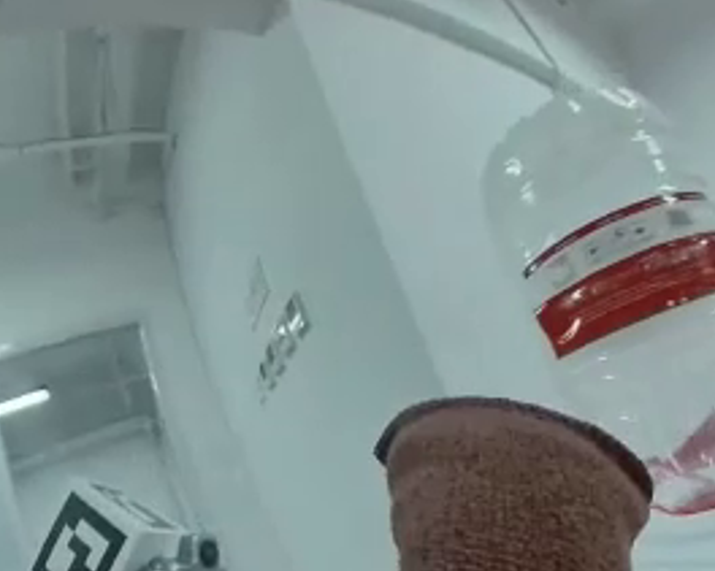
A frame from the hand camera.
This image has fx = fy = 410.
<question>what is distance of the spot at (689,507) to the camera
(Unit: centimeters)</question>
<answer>27.0</answer>
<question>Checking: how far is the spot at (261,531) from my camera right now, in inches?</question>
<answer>76.1</answer>
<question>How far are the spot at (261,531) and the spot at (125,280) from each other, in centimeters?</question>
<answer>165.0</answer>
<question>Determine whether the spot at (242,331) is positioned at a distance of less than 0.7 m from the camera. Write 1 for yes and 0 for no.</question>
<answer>0</answer>
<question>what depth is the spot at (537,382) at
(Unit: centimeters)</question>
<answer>69.1</answer>
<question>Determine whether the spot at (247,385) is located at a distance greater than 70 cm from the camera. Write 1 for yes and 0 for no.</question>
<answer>1</answer>
